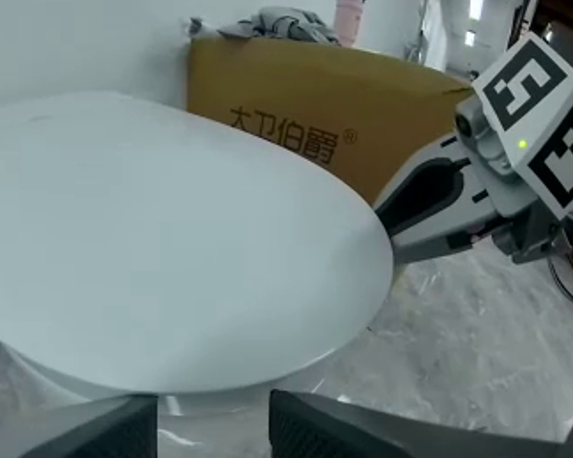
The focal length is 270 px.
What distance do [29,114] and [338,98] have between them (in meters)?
0.609

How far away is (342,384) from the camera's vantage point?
0.606m

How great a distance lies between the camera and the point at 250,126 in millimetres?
768

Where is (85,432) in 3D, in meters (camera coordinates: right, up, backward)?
(-0.046, -0.049, -0.041)

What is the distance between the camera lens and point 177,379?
3.13 inches

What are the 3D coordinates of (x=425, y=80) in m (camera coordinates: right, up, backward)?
(0.289, 0.299, -0.516)

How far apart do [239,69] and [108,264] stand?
2.528 ft

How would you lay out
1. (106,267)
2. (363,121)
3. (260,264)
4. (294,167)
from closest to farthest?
(106,267)
(260,264)
(294,167)
(363,121)

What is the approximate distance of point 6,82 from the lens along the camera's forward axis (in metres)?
0.367

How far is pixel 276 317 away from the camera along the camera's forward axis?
110 millimetres

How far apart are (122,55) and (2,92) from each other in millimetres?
342

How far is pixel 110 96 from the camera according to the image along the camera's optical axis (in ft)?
1.503

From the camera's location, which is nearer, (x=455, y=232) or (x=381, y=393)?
(x=455, y=232)

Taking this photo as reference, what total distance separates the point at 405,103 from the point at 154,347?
0.636 m

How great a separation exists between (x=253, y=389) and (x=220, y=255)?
0.063 meters

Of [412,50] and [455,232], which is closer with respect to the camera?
[455,232]

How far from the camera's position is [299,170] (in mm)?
228

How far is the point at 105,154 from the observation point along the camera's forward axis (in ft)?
0.557

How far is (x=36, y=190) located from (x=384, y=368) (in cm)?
81.3

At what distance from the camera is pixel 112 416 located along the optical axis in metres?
0.053

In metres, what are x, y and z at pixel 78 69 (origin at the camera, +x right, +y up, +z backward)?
(-0.500, 0.443, -0.515)

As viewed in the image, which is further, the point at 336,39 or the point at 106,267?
the point at 336,39

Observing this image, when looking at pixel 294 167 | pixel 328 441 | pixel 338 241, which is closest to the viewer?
pixel 328 441
